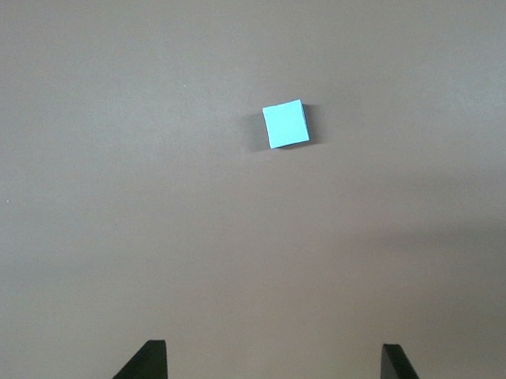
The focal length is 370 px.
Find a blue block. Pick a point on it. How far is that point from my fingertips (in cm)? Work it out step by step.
Where the fingertips would meet: pixel (274, 364), depth ~ 16.4 cm
Blue block: pixel (285, 118), depth ~ 53.8 cm
Ahead = object depth - fingertip depth = 53.8 - 16.4 = 37.4 cm
Right of the fingertips ~ -0.7 cm
Down from the fingertips ~ -22.2 cm
Total distance = sqrt(ahead**2 + right**2 + down**2) = sqrt(37.4**2 + (-0.7)**2 + (-22.2)**2) = 43.5 cm
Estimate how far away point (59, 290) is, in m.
0.67
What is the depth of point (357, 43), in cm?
56.1
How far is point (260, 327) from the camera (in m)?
0.68
